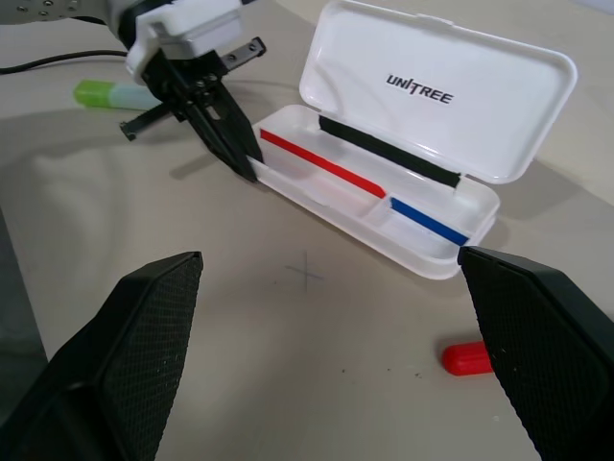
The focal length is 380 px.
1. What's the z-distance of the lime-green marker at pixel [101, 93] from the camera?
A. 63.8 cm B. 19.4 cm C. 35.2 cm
C
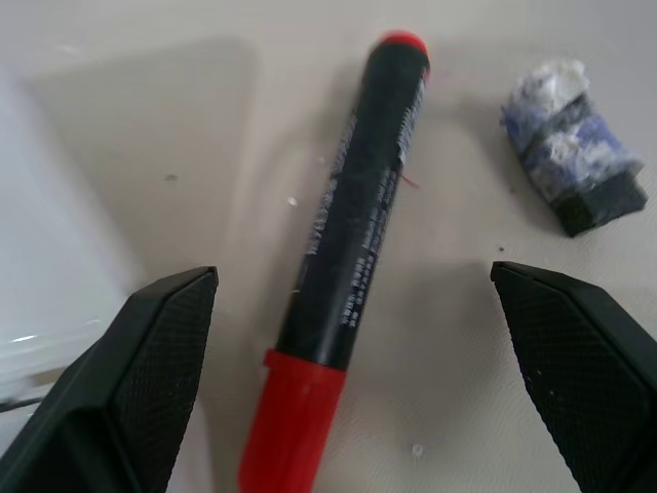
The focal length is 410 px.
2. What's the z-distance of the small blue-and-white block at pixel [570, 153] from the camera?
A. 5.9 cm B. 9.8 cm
B
